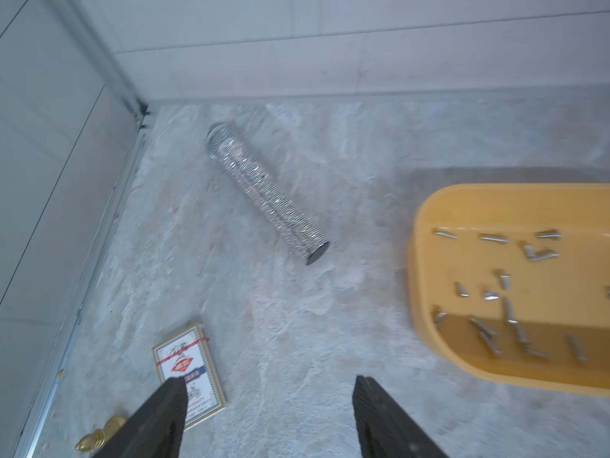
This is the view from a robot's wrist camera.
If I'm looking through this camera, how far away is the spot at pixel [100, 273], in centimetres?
It's roughly 31.6 centimetres from the lens.
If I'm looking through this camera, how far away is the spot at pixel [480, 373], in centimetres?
It's roughly 21.0 centimetres from the lens.
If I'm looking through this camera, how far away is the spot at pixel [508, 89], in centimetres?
It's roughly 38.5 centimetres from the lens.
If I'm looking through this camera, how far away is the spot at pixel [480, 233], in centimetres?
It's roughly 30.7 centimetres from the lens.
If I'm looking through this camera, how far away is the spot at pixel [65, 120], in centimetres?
It's roughly 32.4 centimetres from the lens.
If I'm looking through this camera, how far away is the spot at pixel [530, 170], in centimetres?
It's roughly 33.8 centimetres from the lens.
